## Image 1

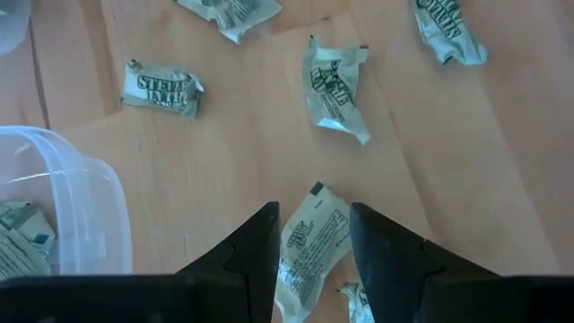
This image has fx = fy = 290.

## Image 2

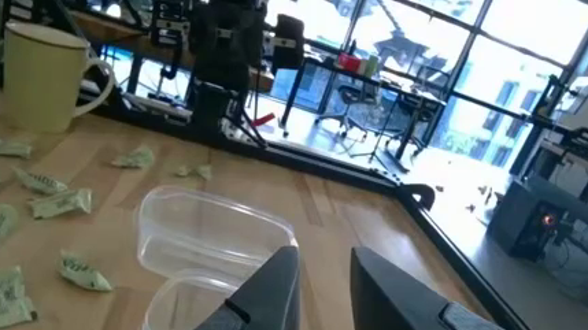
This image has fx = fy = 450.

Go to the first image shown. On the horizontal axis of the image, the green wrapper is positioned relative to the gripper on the right.
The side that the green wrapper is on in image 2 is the left.
